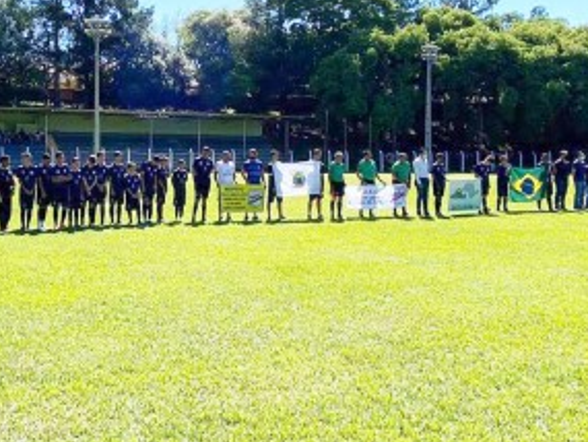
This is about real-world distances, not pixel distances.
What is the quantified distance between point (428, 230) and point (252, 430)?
13617 millimetres

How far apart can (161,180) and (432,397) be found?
44.8ft

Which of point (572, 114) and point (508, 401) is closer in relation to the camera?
point (508, 401)

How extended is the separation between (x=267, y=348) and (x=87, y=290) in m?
3.20

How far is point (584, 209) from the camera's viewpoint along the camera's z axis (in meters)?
26.2

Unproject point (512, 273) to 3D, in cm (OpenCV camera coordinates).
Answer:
(306, 71, 1258)

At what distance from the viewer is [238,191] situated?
2039 centimetres

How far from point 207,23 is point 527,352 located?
5312 centimetres

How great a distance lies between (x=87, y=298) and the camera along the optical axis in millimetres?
9442

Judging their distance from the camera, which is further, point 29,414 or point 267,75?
point 267,75

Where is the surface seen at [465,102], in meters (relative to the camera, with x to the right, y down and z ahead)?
(10.67, -7.76, 54.31)

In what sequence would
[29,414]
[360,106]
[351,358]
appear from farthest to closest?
[360,106] > [351,358] > [29,414]

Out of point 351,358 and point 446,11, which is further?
point 446,11

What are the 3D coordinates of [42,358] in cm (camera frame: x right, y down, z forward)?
(-218, 118, 691)

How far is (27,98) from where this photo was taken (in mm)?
52217

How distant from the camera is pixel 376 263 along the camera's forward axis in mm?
13240

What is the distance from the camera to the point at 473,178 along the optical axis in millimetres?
24344

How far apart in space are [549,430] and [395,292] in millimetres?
4778

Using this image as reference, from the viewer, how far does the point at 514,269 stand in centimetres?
1301

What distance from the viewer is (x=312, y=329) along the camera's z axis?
8554 mm

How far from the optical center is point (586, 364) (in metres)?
7.77

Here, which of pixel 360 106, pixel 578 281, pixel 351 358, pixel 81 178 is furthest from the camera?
pixel 360 106

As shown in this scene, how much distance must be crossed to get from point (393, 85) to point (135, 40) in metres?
17.4
